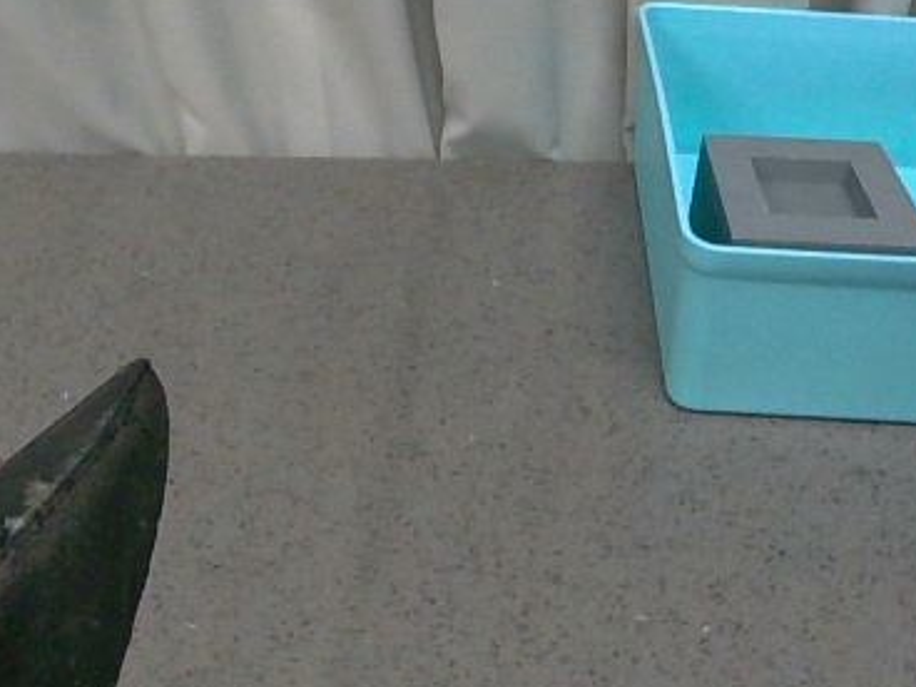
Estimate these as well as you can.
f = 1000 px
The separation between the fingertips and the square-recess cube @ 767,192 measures 40.2 cm.
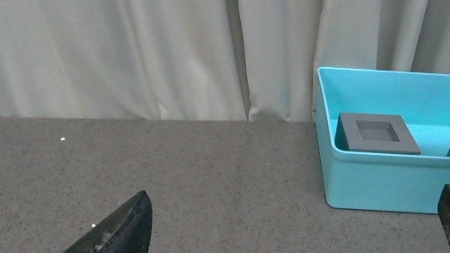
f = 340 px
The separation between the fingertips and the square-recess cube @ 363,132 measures 40.3 cm.
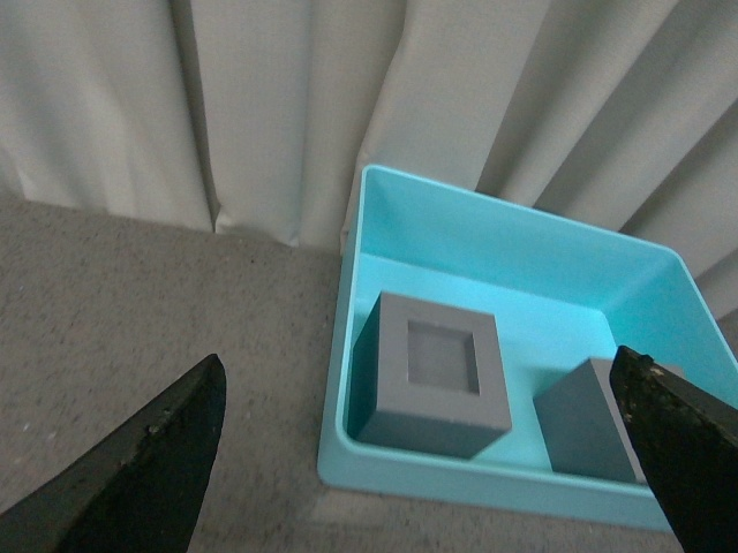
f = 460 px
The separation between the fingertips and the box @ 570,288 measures 43.9 cm.
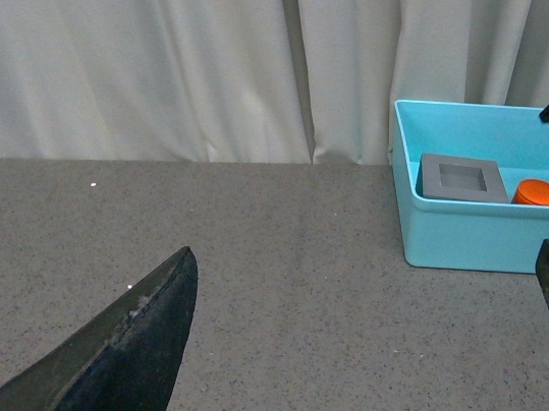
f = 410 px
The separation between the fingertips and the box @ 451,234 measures 34.1 cm.
